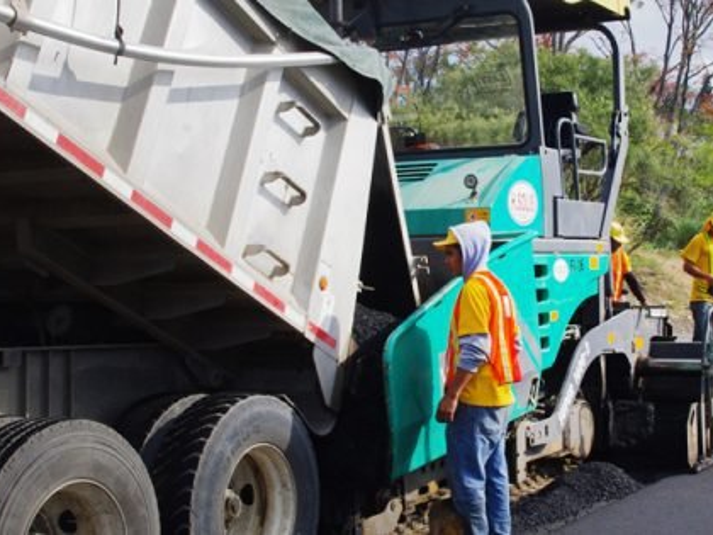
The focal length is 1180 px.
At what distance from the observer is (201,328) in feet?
16.9

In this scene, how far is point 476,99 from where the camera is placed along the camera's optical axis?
6.92m

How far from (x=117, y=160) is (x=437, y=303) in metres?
1.92

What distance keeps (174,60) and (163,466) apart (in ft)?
5.15

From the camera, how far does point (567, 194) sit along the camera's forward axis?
22.9 feet

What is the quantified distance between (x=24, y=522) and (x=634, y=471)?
527cm

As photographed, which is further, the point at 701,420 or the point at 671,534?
the point at 701,420

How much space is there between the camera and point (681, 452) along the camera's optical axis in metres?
7.79

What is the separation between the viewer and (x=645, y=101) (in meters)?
22.7

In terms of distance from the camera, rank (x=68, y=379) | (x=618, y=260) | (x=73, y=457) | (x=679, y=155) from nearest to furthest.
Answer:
(x=73, y=457) < (x=68, y=379) < (x=618, y=260) < (x=679, y=155)

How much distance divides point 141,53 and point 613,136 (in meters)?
4.27

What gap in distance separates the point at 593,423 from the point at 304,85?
3.67 metres

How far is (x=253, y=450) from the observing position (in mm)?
4856

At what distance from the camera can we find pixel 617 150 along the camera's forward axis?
7479 millimetres

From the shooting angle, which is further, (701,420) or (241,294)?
(701,420)

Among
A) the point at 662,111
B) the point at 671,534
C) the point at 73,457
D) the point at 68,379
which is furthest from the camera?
the point at 662,111

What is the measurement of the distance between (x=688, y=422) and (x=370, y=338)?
3.28m

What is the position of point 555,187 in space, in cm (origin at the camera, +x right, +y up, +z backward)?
(115, 46, -674)

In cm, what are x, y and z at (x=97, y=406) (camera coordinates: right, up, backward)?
(-102, -55, -474)

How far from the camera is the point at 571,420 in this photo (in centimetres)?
708

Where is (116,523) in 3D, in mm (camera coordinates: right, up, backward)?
(-811, -868, -4067)

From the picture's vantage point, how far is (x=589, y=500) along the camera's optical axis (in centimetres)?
699

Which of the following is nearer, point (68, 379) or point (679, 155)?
point (68, 379)
